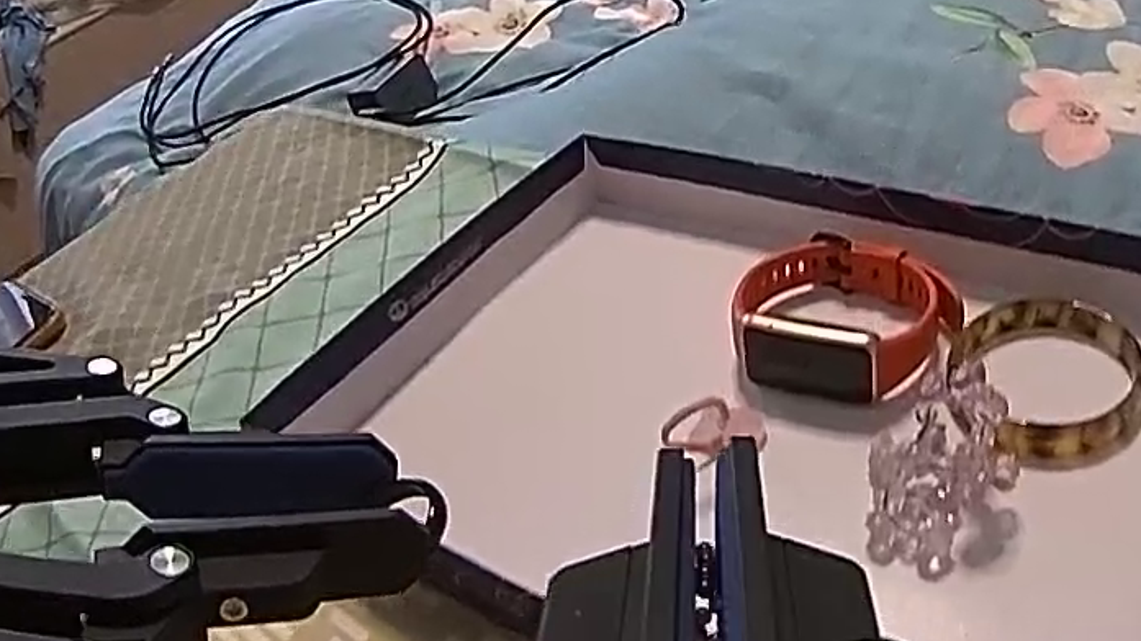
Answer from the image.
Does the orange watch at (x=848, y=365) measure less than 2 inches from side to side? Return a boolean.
false

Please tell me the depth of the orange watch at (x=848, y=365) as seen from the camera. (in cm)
29.1

